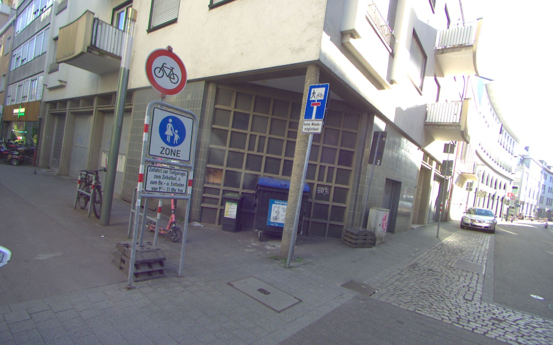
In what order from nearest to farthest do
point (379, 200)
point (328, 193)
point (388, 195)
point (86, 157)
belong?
point (328, 193)
point (379, 200)
point (388, 195)
point (86, 157)

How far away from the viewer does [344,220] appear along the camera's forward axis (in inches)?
315

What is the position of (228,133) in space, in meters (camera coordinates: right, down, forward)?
(-1.28, -1.19, 7.48)

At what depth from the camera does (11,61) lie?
2361 cm

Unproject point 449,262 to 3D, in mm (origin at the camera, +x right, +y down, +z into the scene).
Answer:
(4543, 2094, 7530)

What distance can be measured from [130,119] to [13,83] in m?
20.7

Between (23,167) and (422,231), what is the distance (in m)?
21.3

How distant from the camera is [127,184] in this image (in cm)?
952

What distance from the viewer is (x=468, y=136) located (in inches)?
501

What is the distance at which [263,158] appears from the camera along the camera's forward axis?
763cm

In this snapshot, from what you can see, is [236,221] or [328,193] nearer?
[236,221]

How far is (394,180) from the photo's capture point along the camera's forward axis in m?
10.1

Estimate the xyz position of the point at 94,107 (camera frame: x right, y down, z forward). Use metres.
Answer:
(-7.71, -2.92, 11.95)

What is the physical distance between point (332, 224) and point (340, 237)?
1.44ft

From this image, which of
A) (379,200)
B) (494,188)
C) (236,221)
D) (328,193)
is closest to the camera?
(236,221)

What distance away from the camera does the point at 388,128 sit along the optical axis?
879 cm

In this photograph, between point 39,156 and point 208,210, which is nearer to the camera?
point 208,210

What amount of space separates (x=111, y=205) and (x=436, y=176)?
18621 millimetres

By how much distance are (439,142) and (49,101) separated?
2182 cm

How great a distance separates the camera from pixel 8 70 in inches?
928

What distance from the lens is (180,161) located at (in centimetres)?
368

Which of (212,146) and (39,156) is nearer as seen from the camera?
(212,146)

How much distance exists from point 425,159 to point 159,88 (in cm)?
1341
